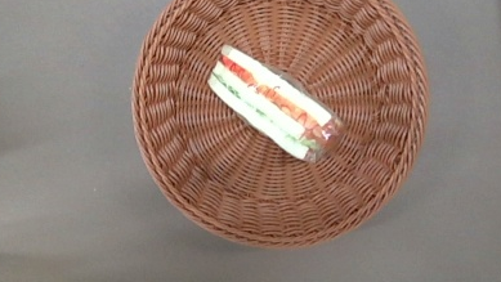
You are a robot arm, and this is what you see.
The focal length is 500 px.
I'm trying to figure out if the round reddish-brown basket located at [186, 146] or the sandwich located at [273, 102] is closer to the camera. Which?
Options: the sandwich | the round reddish-brown basket
the sandwich
Judging by the image, how wide do you think the sandwich located at [273, 102] is?
Options: 2.0 inches | 0.9 inches | 4.4 inches
2.0 inches
Work out how far the sandwich located at [273, 102] is from the round reddish-brown basket located at [186, 146].
Options: 8.5 inches | 3.4 inches | 5.4 inches | 2.2 inches
5.4 inches
